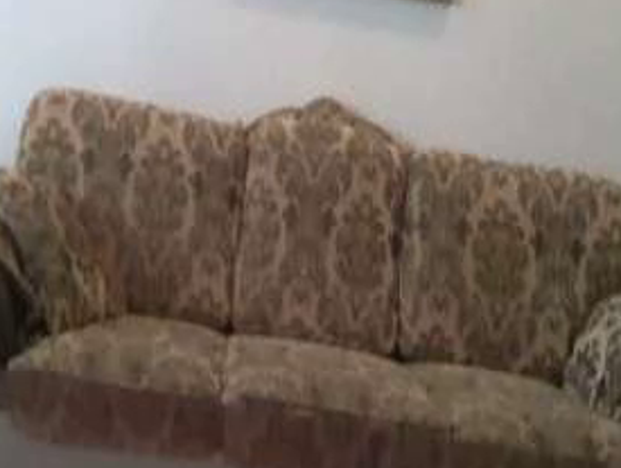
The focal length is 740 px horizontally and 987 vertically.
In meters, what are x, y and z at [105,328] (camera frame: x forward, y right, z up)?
(1.950, -0.566, -0.193)

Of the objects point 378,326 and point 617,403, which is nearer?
point 617,403

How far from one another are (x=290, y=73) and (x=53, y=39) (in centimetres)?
86.4

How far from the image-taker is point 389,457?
51.20 inches

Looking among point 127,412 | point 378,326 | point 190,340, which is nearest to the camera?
point 127,412

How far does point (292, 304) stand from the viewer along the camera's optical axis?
7.698ft

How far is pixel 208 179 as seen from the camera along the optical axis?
2.369m

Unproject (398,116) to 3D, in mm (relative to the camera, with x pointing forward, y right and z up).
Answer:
(2732, 302, 317)

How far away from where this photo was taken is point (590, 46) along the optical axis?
9.140 feet

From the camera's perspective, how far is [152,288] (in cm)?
229.4

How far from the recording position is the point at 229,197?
7.821ft

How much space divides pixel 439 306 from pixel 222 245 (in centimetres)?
70.2

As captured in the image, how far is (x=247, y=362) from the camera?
6.438ft

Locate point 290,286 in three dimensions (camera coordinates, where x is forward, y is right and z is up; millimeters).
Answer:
(2358, -76, -124)

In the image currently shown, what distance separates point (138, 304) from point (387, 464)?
48.41 inches

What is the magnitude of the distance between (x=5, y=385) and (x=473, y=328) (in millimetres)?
1526

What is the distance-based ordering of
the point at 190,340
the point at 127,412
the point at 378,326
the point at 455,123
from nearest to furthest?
the point at 127,412, the point at 190,340, the point at 378,326, the point at 455,123

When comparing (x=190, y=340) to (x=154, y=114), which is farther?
(x=154, y=114)

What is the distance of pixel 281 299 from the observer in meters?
2.347

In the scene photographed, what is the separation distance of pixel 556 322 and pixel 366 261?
2.003 ft

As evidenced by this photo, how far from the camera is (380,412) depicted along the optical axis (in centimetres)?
180.0

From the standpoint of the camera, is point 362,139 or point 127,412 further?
point 362,139

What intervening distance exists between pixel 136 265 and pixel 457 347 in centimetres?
102.9
